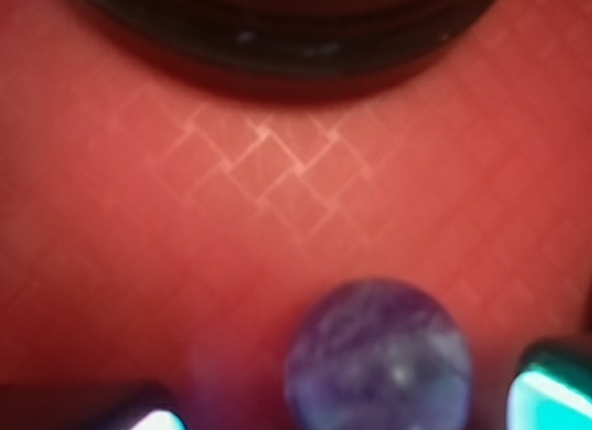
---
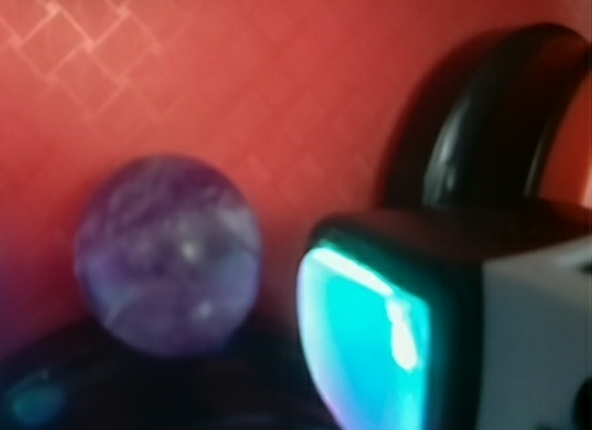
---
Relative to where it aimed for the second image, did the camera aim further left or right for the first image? Left
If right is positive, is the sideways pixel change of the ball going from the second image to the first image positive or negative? Positive
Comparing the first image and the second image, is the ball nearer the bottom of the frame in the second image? No
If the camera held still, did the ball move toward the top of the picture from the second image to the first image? No
